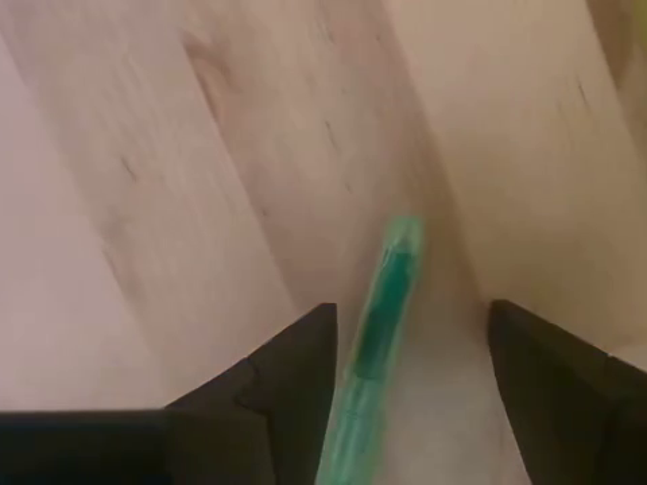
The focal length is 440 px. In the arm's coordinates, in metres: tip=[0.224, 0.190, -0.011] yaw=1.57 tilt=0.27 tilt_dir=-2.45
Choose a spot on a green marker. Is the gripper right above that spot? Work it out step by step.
Green marker: at (378, 338)
Where the gripper would land: (421, 312)
Offset right in the image: about -0.011 m
Offset up in the image: about -0.008 m
Image right, in the arm's axes = (cos(yaw), sin(yaw)) = (cos(1.57), sin(1.57)) = (0.001, 1.000)
Image up, in the arm's axes = (-sin(yaw), cos(yaw)) = (-1.000, 0.001)
Move = offset right * image right + offset up * image up = -0.011 * (0.001, 1.000) + (-0.008) * (-1.000, 0.001) = (0.008, -0.011) m
Goal = tip + move = (0.224, 0.190) + (0.008, -0.011) = (0.232, 0.179) m
Length of the move = sqrt(0.008^2 + (-0.011)^2) = 0.014 m
Lined up (within 0.02 m)? 0.014 < 0.02, so yes
